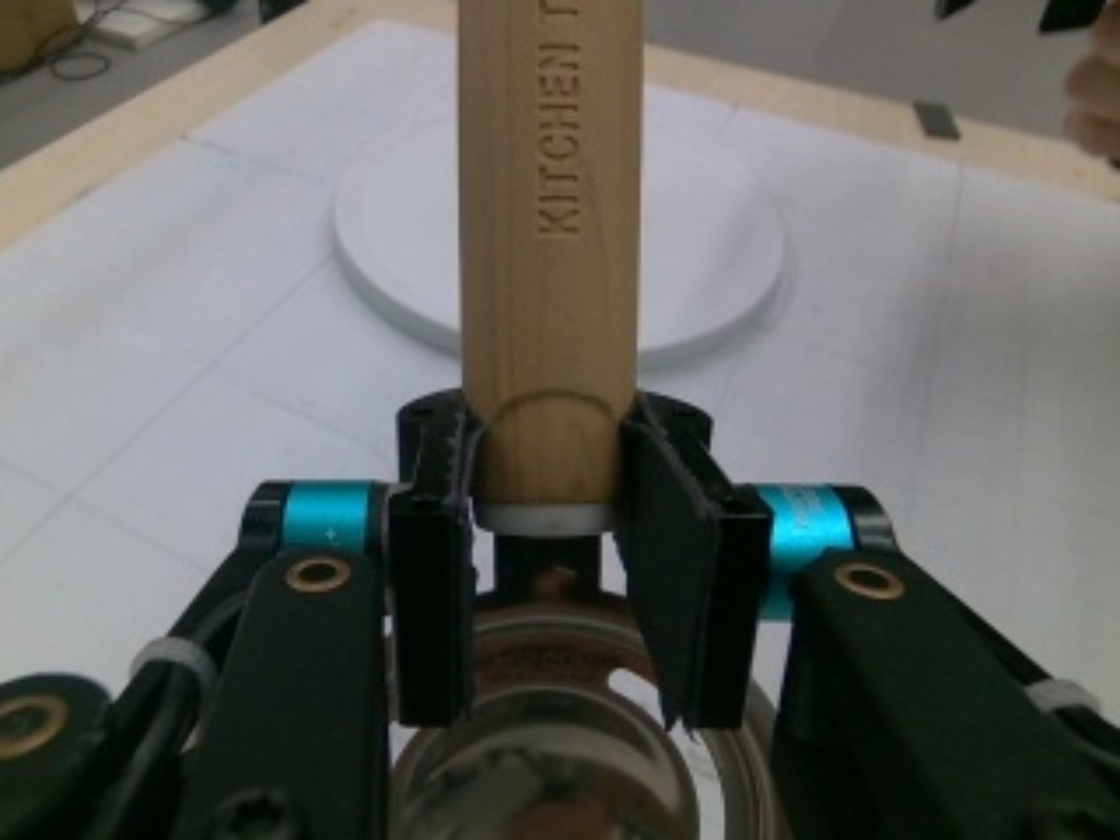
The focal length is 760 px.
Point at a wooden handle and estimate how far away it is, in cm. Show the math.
Location: (547, 50)
Opposite edges: (463, 253), (635, 253)
Apparent span = 635 − 463 = 172 px
Real span ≈ 2.0 cm
Depth = focal length × real span / apparent span = 760 × 2.0 / 172 = 8.8 cm
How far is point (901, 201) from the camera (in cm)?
39.2
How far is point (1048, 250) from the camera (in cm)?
36.9
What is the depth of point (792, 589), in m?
0.070
